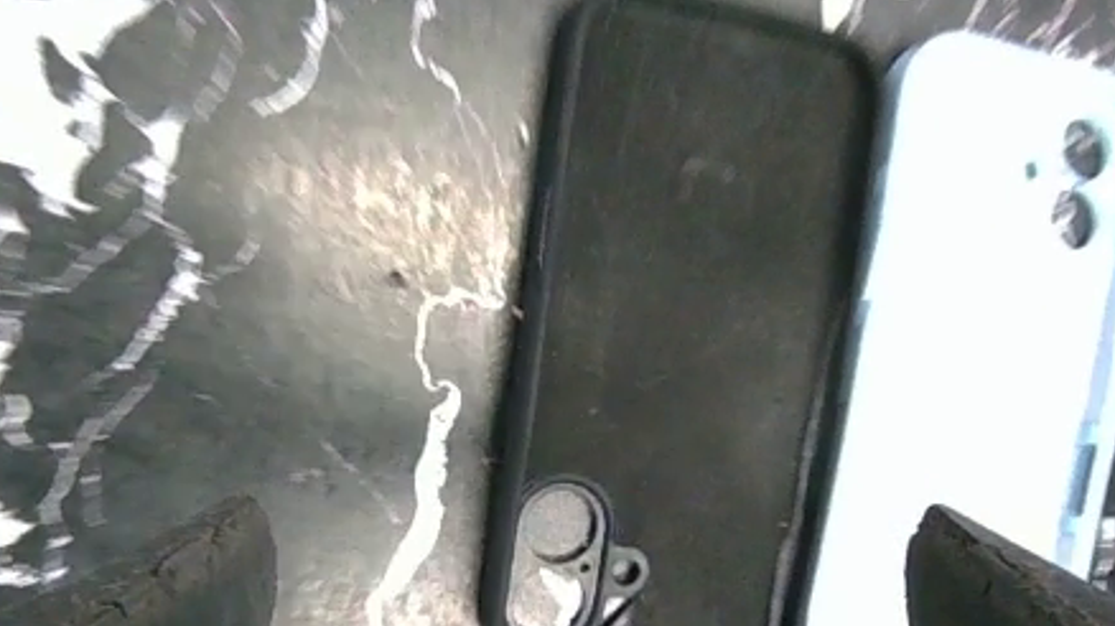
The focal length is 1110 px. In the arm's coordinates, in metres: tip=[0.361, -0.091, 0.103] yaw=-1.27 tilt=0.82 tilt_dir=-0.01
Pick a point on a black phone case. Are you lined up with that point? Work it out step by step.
Black phone case: at (701, 169)
Where the gripper would land if it went straight down: (456, 437)
Offset right in the picture ≈ 0.055 m
Offset up in the picture ≈ 0.058 m
Picture right, in the arm's axes = (cos(yaw), sin(yaw)) = (cos(-1.27), sin(-1.27)) = (0.296, -0.955)
Picture up, in the arm's axes = (-sin(yaw), cos(yaw)) = (0.955, 0.296)
Move = offset right × picture right + offset up × picture up = 0.055 × (0.296, -0.955) + 0.058 × (0.955, 0.296) = (0.072, -0.035) m
Target = tip + move = (0.361, -0.091) + (0.072, -0.035) = (0.433, -0.126) m
Distance to move = √(0.072² + (-0.035)²) = 0.080 m
Lined up (within 0.02 m)? 0.080 ≥ 0.02, so no
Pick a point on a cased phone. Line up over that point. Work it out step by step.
Cased phone: at (1024, 171)
Where the gripper would land if it went straight down: (456, 437)
Offset right in the picture ≈ 0.140 m
Offset up in the picture ≈ 0.061 m
Picture right, in the arm's axes = (cos(yaw), sin(yaw)) = (cos(-1.27), sin(-1.27)) = (0.296, -0.955)
Picture up, in the arm's axes = (-sin(yaw), cos(yaw)) = (0.955, 0.296)
Move = offset right × picture right + offset up × picture up = 0.140 × (0.296, -0.955) + 0.061 × (0.955, 0.296) = (0.100, -0.116) m
Target = tip + move = (0.361, -0.091) + (0.100, -0.116) = (0.461, -0.207) m
Distance to move = √(0.100² + (-0.116)²) = 0.153 m
Lined up before moving (within 0.02 m)? 0.153 ≥ 0.02, so no
